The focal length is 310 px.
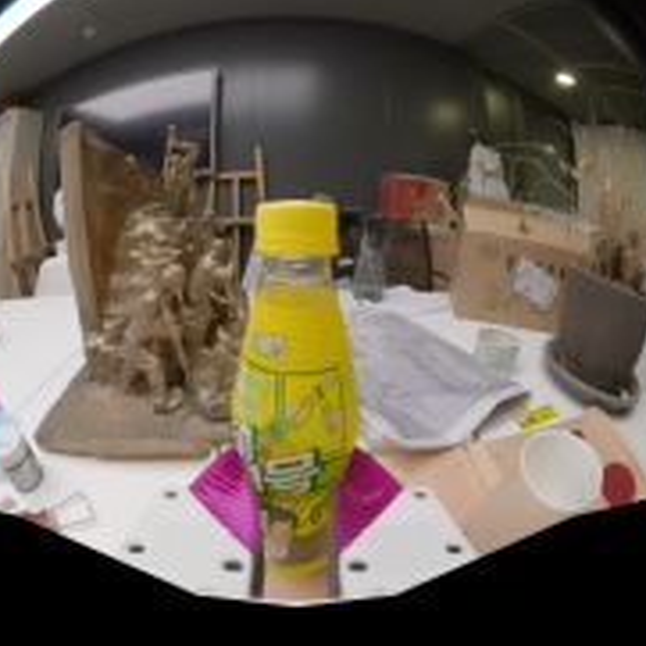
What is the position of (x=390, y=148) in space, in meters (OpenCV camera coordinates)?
(0.545, -1.333, 2.087)

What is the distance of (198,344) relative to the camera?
386 mm

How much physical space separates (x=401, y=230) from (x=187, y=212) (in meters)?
1.608

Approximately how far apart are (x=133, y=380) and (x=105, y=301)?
0.398ft

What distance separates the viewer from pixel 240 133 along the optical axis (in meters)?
1.924

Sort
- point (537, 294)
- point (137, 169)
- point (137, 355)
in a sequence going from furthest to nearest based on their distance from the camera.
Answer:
point (537, 294)
point (137, 169)
point (137, 355)

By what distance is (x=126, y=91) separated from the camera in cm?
153.3

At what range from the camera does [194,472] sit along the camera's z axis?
0.897 feet

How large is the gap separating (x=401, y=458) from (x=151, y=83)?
2726 mm

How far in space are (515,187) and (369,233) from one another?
287.7 cm

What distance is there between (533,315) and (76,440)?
35.80 inches

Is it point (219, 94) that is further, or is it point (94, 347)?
point (219, 94)

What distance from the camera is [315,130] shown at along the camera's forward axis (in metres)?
1.982

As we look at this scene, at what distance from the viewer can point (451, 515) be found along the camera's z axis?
231mm

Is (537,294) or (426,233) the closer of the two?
(537,294)

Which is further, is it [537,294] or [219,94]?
[219,94]

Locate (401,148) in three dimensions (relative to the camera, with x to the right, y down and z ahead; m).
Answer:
(0.634, -1.347, 2.093)

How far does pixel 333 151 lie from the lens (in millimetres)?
2056

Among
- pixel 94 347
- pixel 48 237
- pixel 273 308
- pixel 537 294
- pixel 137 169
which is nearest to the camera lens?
pixel 273 308

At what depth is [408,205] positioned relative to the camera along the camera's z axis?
5.991 ft

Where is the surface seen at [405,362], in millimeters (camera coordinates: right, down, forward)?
(133, 62, 488)

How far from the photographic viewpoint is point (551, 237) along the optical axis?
59.2 centimetres

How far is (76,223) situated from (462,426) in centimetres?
54.0
